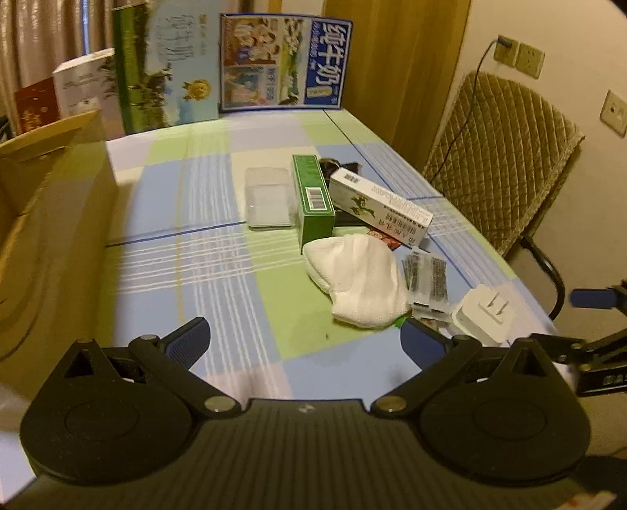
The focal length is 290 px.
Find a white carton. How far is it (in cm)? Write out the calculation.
Position in the image: (353, 193)
Edge pixels: (330, 182), (425, 232)
Apparent size = √((425 - 330)² + (232 - 182)²) = 107 px
Physical size ≈ 12.5 cm
Depth = focal length × physical size / apparent size = 290 × 12.5 / 107 = 33.9 cm
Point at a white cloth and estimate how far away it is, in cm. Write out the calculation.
Position in the image: (356, 268)
Edge pixels: (340, 237), (375, 327)
Apparent size = √((375 - 340)² + (327 - 237)²) = 97 px
Physical size ≈ 8.5 cm
Depth = focal length × physical size / apparent size = 290 × 8.5 / 97 = 25.4 cm
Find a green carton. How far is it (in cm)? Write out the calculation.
Position in the image: (316, 215)
Edge pixels: (297, 203), (330, 201)
Apparent size = √((330 - 297)² + (203 - 201)²) = 33 px
Physical size ≈ 3.3 cm
Depth = focal length × physical size / apparent size = 290 × 3.3 / 33 = 29.0 cm
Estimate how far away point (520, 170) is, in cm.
60.0
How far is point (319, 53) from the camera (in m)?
0.531
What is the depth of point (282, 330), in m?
0.243
